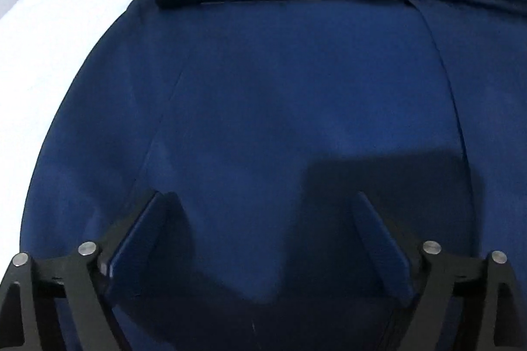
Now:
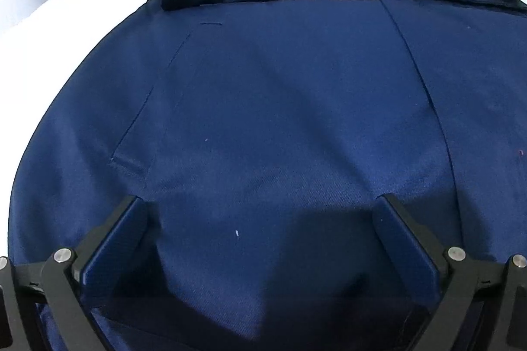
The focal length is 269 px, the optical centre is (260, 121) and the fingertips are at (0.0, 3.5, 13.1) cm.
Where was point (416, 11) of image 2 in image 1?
[456, 27]
